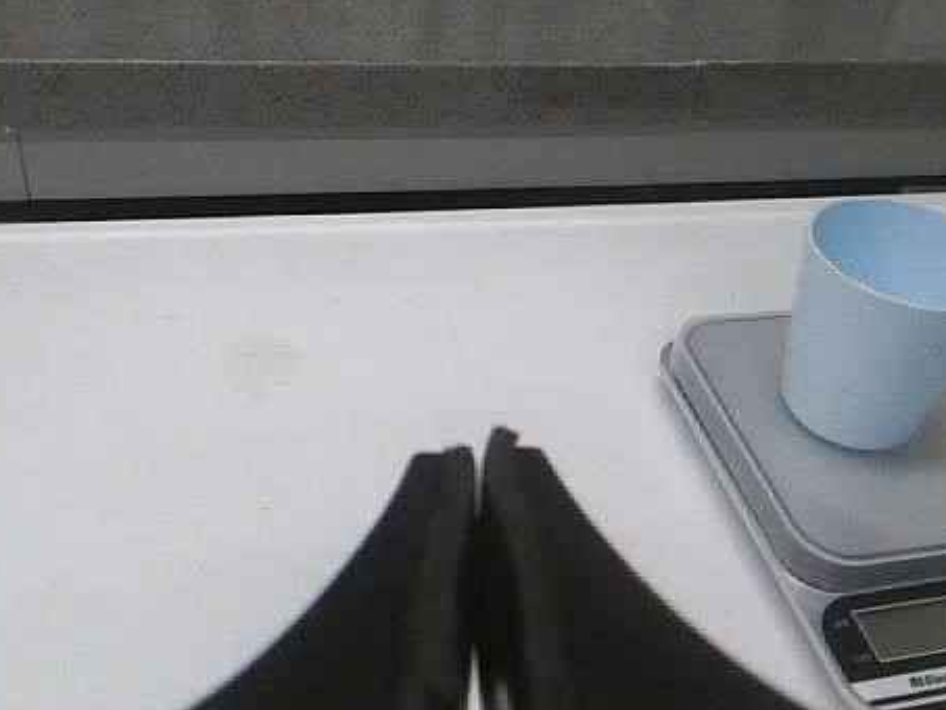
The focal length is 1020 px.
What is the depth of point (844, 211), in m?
0.408
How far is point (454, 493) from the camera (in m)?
0.110
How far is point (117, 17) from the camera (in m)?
0.564
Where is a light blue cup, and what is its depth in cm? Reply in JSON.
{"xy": [917, 310], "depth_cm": 36.2}
